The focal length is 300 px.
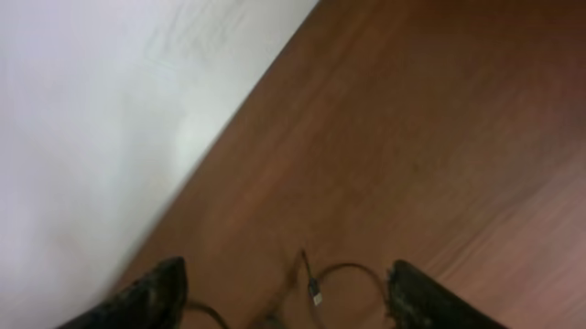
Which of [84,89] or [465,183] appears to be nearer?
[84,89]

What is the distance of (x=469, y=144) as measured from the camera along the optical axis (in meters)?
0.386

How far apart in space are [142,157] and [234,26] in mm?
248

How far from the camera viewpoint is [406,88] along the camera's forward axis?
1.415ft

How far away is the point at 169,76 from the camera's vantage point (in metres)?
0.410

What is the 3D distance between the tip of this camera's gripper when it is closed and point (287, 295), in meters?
0.397

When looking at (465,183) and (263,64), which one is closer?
(465,183)

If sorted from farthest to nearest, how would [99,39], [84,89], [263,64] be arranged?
[263,64]
[84,89]
[99,39]

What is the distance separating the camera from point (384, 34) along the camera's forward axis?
0.459 meters

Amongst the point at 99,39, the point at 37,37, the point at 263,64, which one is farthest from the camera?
the point at 263,64

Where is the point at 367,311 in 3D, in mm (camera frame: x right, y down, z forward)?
(105, 202, 404)

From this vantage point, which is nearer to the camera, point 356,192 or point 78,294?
point 356,192

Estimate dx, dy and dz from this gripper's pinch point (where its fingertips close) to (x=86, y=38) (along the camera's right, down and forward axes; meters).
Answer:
(-0.216, -0.168, 0.217)

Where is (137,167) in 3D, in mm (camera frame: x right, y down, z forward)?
(-245, 6, 475)

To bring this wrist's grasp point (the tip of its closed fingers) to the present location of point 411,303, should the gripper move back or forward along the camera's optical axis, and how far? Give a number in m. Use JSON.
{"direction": "back", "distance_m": 0.017}

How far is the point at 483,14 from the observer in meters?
0.405

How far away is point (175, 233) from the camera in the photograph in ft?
1.857

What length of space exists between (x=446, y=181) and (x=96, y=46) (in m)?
0.450

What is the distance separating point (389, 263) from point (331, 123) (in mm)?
222

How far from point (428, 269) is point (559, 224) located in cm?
15.2

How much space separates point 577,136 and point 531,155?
0.159 feet

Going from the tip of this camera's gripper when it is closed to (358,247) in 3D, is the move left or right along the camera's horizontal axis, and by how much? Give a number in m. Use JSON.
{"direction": "right", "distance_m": 0.097}

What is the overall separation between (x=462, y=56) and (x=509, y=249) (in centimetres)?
25.8

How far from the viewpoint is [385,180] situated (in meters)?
0.423

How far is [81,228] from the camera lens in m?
0.474

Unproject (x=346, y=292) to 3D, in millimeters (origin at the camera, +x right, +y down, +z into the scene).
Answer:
(79, 183, 419)

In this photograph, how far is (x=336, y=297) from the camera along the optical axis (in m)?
0.424
